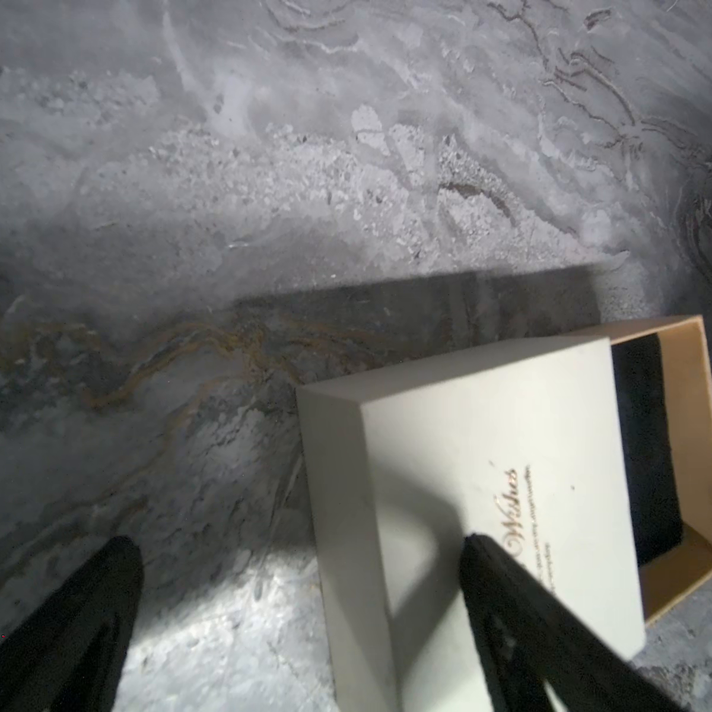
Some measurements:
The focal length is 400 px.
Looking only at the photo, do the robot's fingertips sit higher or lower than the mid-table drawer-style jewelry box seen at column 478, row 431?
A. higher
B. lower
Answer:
B
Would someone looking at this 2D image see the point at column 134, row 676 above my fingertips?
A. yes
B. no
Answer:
B
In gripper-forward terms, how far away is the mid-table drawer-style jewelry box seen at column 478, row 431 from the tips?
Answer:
14 mm.
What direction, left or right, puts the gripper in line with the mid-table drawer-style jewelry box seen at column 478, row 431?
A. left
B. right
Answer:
B
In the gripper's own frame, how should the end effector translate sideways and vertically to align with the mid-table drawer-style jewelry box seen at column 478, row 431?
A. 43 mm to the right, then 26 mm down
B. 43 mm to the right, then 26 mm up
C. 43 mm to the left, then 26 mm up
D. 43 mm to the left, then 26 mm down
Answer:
B
